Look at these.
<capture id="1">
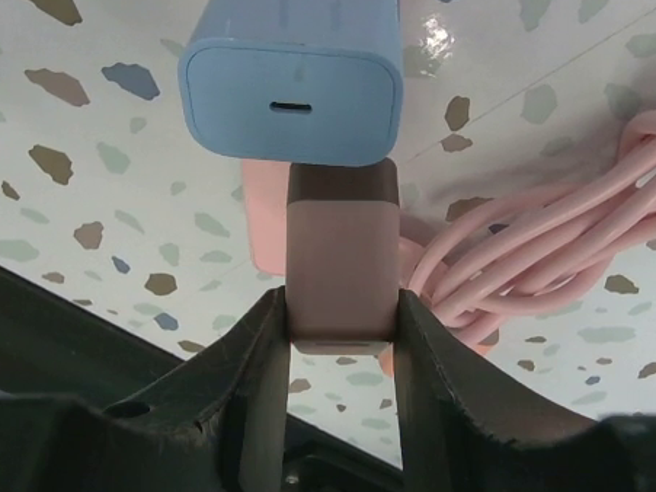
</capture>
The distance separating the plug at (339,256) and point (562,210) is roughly 3.6 inches.
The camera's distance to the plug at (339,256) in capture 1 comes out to 5.2 inches.
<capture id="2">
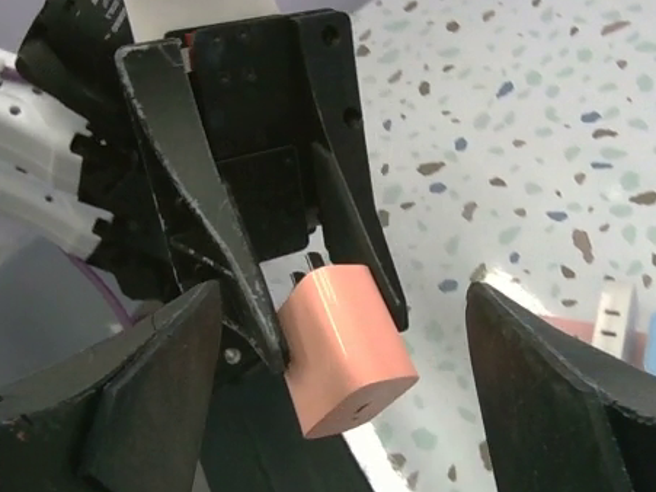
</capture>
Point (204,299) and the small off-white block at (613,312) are 10.3 inches apart.
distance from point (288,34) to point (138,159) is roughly 5.7 inches
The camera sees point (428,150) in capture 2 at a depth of 21.4 inches.
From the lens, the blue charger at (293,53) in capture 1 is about 4.0 inches away.
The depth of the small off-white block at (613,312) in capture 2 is 12.4 inches.
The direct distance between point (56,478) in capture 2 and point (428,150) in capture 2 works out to 19.9 inches.
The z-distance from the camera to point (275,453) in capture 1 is 4.0 inches.
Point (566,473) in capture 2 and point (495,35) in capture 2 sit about 22.9 inches from each other.
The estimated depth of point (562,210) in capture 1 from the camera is 7.2 inches.
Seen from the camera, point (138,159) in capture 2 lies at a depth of 12.9 inches.
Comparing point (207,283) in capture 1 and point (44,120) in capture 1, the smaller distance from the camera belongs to point (44,120) in capture 1.
